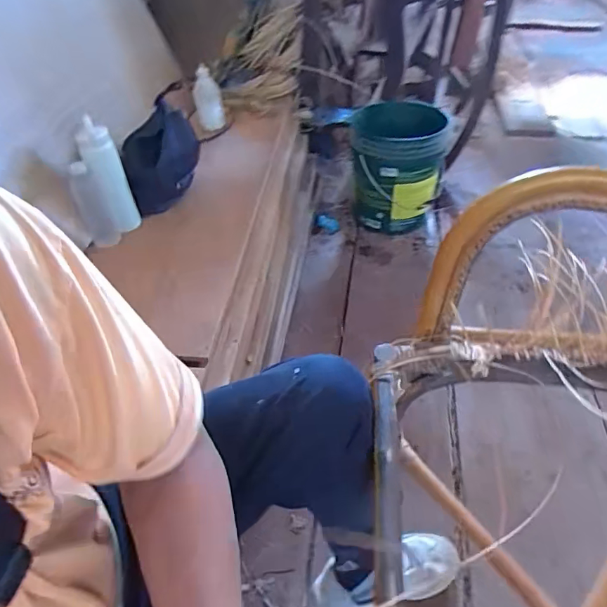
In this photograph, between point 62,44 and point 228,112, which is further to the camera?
point 228,112

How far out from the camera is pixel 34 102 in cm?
115.3

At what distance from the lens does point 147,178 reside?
971mm

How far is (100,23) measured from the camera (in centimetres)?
107.4

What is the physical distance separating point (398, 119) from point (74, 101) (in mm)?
961

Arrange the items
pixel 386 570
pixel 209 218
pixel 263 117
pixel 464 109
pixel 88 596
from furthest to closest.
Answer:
pixel 464 109, pixel 263 117, pixel 209 218, pixel 386 570, pixel 88 596

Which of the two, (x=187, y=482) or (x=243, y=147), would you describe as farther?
(x=243, y=147)

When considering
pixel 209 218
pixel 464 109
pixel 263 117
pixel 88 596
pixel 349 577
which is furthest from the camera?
pixel 464 109

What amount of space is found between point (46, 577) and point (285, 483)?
10.82 inches

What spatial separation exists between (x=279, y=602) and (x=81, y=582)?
570 millimetres

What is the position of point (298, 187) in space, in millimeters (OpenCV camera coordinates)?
(-14, -352, 1399)

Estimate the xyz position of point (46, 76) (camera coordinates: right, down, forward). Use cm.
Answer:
(-62.5, -55.1, 111.9)

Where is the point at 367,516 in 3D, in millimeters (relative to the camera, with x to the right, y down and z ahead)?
(80, 264, 571)

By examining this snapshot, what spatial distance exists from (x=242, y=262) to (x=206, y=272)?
84mm

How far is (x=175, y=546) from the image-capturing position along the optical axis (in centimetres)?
35.0

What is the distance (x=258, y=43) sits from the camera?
1.432 m

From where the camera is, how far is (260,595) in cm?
79.5

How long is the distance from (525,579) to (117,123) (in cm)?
132.5

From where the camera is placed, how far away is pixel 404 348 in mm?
671

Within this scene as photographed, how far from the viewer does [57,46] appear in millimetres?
1072

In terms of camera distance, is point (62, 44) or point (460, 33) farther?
point (460, 33)

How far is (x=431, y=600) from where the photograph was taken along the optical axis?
757 mm

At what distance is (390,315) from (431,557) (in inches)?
27.48
